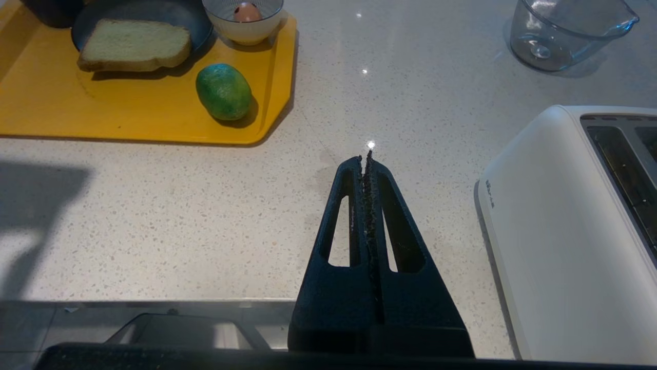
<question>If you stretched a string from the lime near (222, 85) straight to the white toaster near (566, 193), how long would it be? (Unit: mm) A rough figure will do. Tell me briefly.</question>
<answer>About 358 mm apart.</answer>
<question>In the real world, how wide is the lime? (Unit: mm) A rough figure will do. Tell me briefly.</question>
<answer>Around 59 mm across.</answer>
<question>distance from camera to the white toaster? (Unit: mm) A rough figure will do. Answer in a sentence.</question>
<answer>The camera is 253 mm from the white toaster.</answer>
